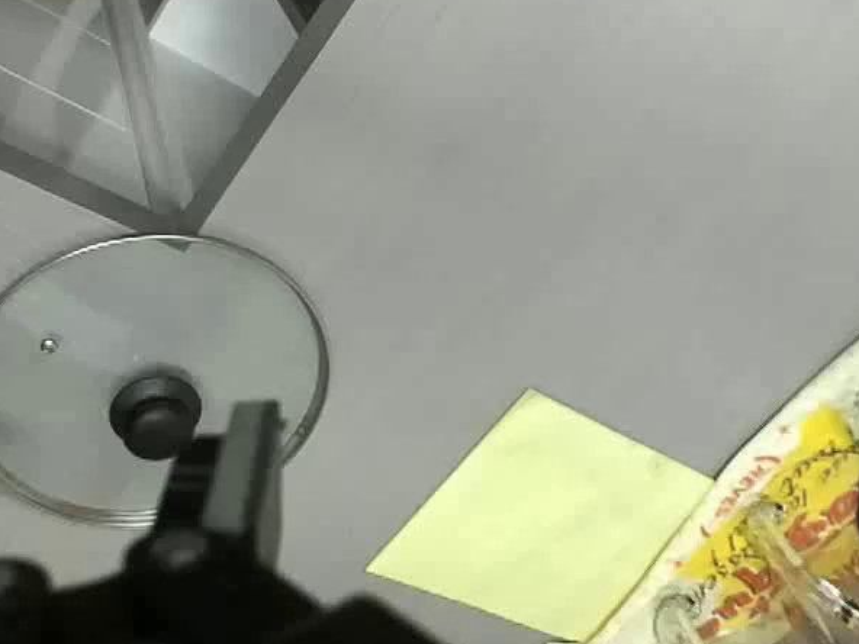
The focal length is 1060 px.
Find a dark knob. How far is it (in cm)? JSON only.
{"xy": [155, 409], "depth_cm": 69.6}
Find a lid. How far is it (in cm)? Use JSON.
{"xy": [155, 329], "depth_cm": 69.7}
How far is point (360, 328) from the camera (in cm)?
74.1
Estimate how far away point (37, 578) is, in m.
0.111
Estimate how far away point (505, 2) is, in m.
0.630
